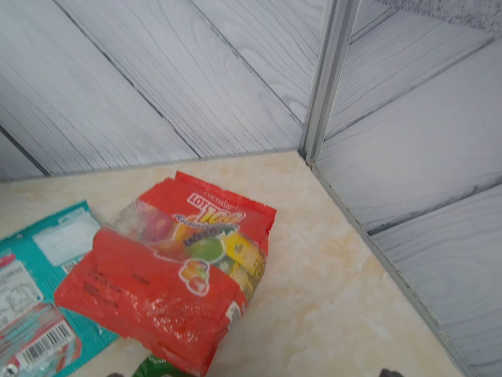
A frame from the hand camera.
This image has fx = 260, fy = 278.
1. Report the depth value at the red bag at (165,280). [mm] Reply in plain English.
The red bag at (165,280) has a depth from the camera of 194 mm.
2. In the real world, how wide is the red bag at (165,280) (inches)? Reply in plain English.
The physical width of the red bag at (165,280) comes out to 5.5 in.
